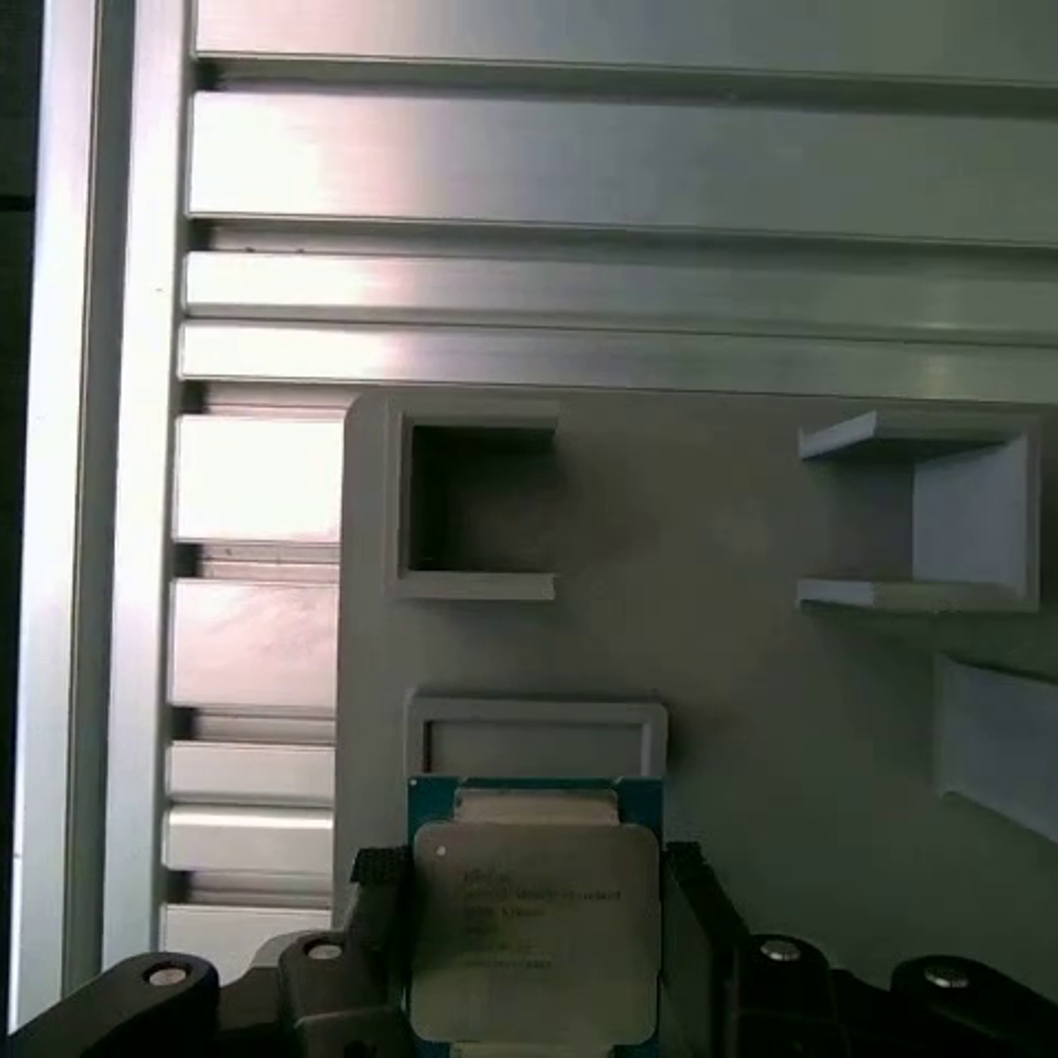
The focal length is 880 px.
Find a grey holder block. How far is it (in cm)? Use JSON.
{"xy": [933, 486], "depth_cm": 19.8}
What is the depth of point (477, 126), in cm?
21.4
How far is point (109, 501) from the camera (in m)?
0.215
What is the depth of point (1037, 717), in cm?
17.2
